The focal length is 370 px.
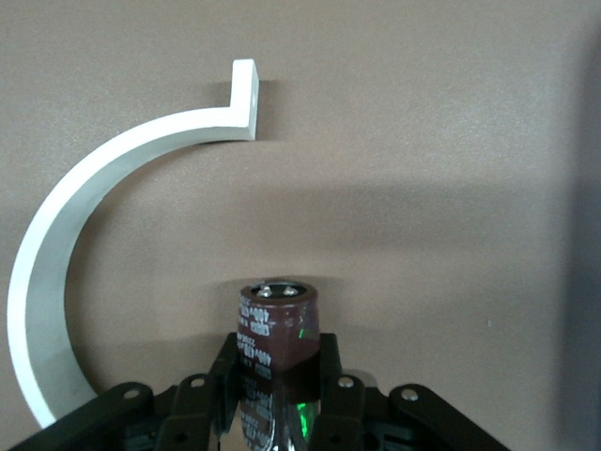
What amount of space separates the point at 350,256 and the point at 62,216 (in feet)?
0.378

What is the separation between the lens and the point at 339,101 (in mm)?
156

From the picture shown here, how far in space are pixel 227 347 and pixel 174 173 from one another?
76 millimetres

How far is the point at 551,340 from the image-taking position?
0.579 ft

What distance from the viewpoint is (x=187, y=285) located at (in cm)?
16.0

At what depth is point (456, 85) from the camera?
0.520 ft

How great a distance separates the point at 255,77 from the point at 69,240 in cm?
9.9

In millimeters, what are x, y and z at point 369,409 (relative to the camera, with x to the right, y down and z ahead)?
(20, 55, 111)

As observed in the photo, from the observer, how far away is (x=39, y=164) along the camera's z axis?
0.151 m

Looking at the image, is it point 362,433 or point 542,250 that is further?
point 542,250

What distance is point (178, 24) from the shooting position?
5.82 inches

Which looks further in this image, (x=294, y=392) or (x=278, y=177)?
(x=278, y=177)

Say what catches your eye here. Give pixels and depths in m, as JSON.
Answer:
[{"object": "capacitor", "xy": [276, 329], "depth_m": 0.127}]

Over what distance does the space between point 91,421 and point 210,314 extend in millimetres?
69

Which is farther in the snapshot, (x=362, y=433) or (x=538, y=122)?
(x=538, y=122)

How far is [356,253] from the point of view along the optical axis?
164 mm

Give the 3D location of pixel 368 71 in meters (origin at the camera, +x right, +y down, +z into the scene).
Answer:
(0.028, -0.067, 0.155)

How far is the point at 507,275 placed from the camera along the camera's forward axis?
171 mm
